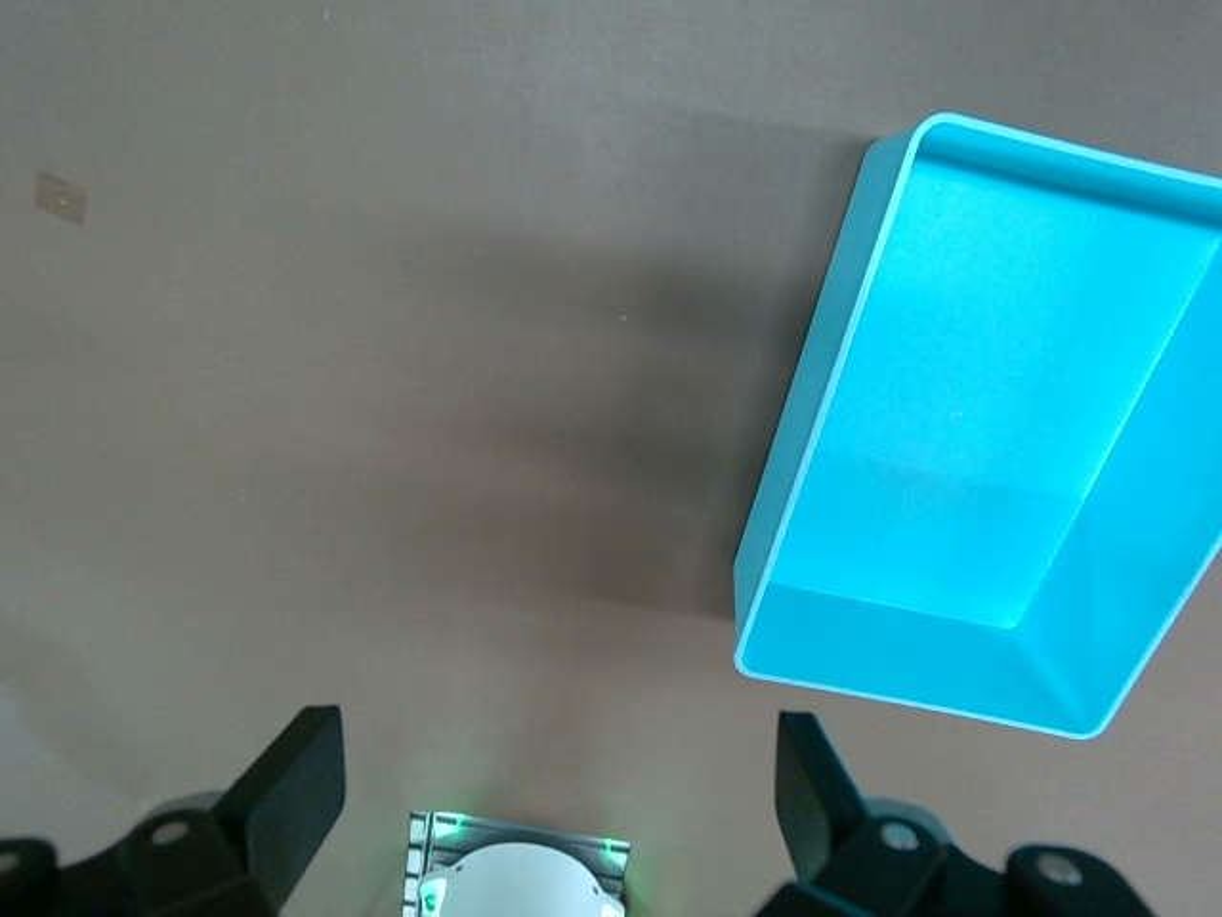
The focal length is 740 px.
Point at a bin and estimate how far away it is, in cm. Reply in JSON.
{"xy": [842, 497], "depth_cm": 51.0}
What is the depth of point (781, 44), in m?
0.402
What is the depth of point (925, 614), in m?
0.542
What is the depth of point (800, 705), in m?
0.583
